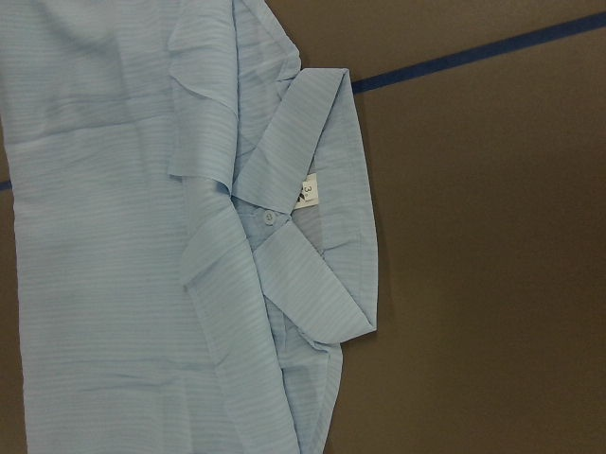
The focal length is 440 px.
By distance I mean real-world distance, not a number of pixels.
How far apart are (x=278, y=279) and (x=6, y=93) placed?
1.307ft

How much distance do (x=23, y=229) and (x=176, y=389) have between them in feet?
0.809

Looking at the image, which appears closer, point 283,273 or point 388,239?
point 388,239

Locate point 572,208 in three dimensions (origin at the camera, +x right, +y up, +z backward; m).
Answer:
(0.172, 0.011, -0.281)

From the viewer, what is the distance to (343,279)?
33.2 cm

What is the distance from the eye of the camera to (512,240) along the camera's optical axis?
292 millimetres

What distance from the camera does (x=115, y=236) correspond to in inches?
16.21

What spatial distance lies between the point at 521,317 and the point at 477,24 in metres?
0.206

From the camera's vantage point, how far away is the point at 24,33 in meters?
0.490

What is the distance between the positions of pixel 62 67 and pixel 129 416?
361 mm

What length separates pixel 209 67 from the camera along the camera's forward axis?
38.5 centimetres

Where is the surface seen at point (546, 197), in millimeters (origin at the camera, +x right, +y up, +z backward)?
(159, 19, -287)

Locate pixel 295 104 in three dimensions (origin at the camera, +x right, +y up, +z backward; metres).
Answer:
(-0.007, 0.097, -0.352)

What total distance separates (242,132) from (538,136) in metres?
0.225

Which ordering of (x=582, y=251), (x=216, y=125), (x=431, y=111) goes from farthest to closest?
(x=216, y=125)
(x=431, y=111)
(x=582, y=251)

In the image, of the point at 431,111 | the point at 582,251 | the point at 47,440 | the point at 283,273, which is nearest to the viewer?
the point at 582,251

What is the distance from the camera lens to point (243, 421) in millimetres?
349

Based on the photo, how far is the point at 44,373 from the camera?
432mm

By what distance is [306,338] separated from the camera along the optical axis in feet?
1.107

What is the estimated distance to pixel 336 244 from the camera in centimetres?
33.6

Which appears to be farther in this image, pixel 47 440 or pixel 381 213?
pixel 47 440

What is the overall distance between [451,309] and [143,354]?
0.267 metres
